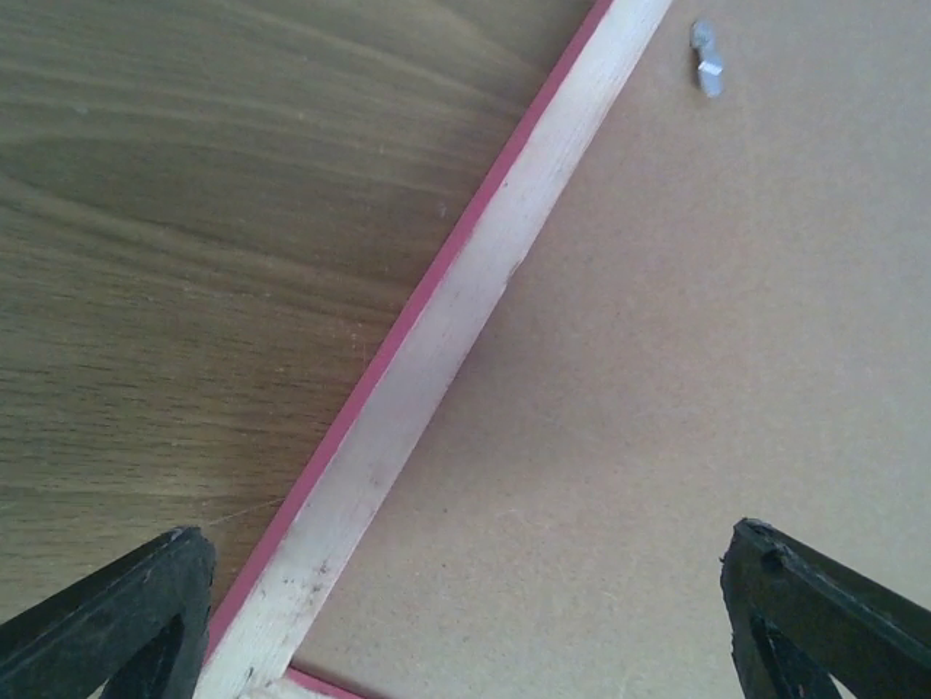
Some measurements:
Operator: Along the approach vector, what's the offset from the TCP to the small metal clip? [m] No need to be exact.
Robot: 0.13
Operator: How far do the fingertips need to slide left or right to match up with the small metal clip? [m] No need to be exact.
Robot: right: 0.07
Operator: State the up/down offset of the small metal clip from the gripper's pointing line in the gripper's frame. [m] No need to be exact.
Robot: up: 0.09
